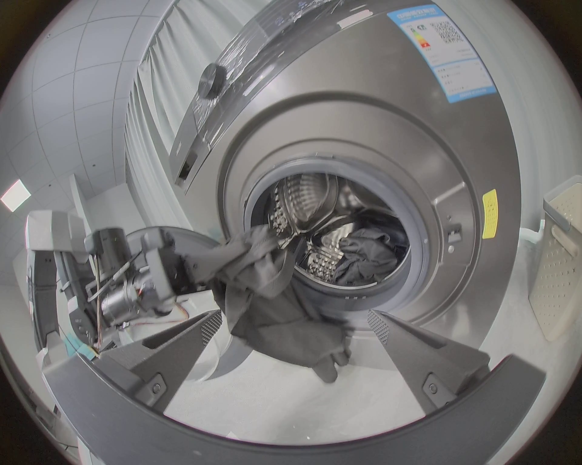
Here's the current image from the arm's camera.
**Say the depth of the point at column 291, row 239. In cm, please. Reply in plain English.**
From the viewpoint of this photo, the point at column 291, row 239 is 61.8cm away.

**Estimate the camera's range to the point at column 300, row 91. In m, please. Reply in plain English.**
The estimated depth of the point at column 300, row 91 from the camera is 0.138m.

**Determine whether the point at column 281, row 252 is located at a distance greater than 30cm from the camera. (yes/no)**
No

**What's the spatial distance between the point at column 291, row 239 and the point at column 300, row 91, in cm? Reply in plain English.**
Going straight from the point at column 291, row 239 to the point at column 300, row 91 covers 51.5cm.

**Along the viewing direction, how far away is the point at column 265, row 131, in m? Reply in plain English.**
From the viewpoint of this photo, the point at column 265, row 131 is 0.190m away.

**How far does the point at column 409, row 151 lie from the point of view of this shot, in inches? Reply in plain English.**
The distance between the lens and the point at column 409, row 151 is 4.8in.

